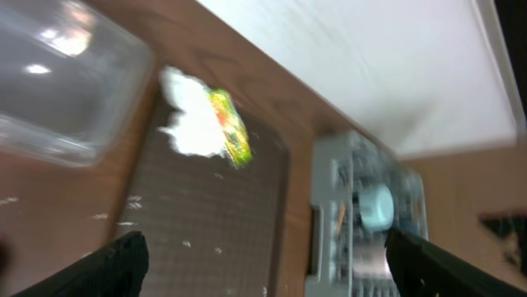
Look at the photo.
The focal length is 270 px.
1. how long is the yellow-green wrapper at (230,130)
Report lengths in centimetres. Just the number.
14.2
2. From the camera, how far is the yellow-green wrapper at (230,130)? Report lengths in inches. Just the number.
18.8
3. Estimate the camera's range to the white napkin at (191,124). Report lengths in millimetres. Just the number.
429
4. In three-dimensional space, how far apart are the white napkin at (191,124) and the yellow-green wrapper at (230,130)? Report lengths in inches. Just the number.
3.0
